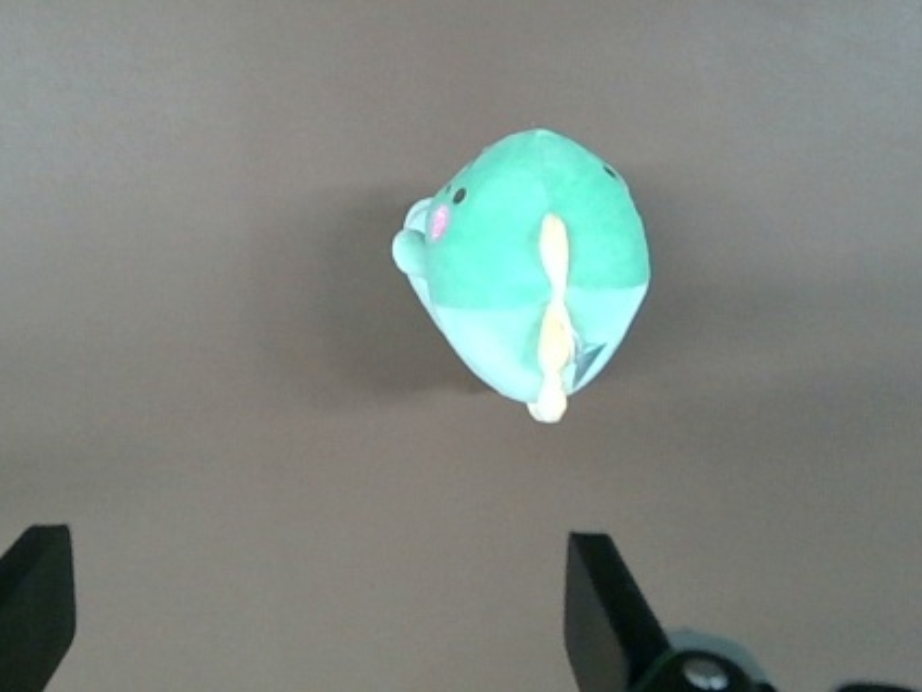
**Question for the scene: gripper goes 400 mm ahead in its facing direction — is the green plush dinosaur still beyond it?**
Nope

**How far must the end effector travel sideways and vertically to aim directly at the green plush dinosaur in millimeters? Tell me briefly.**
Slide 74 mm right and 31 mm up.

